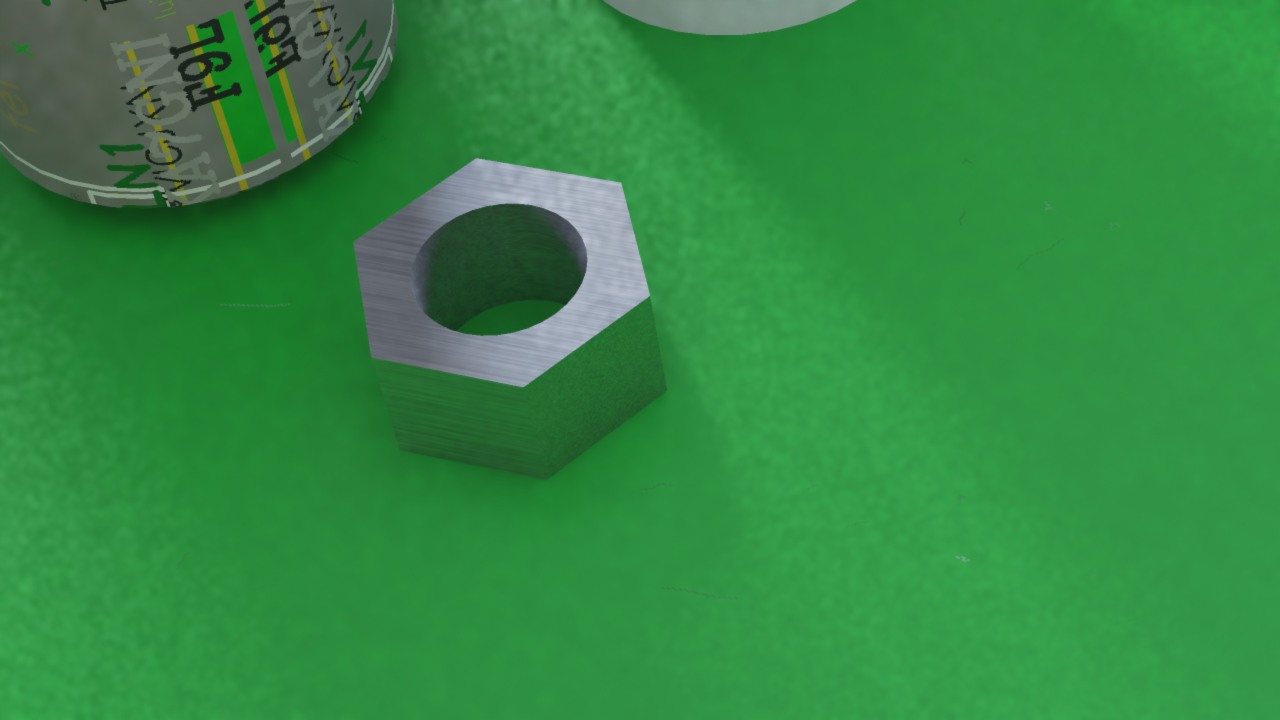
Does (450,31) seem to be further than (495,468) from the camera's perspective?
Yes

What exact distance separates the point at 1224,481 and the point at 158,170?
16.2 centimetres

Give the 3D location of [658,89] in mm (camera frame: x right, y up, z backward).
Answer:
(3, 42, -417)

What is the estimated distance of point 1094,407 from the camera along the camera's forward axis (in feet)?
1.198

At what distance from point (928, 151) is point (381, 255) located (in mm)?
86

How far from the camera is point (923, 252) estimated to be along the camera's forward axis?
387mm

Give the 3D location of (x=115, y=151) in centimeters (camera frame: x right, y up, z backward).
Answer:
(-7.8, 3.1, -39.6)

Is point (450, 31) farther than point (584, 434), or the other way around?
point (450, 31)

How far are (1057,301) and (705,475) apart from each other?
2.24 inches

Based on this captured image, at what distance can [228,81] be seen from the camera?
1.276 ft

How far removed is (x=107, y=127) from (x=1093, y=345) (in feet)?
0.480

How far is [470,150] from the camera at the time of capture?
1.355 ft

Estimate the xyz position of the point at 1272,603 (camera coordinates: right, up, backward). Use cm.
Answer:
(8.1, -3.1, -34.1)

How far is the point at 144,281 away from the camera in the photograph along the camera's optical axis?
0.403 m

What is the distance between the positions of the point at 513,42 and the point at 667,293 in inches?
2.44

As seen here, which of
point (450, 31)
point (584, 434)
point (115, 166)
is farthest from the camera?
point (450, 31)

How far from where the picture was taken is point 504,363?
0.356m

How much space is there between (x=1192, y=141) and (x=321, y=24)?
130 millimetres

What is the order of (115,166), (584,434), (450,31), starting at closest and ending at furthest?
1. (584,434)
2. (115,166)
3. (450,31)

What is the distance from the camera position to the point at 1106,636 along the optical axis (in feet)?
1.118

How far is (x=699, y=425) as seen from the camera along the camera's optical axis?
37.2 centimetres

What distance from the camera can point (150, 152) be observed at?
1.298 feet
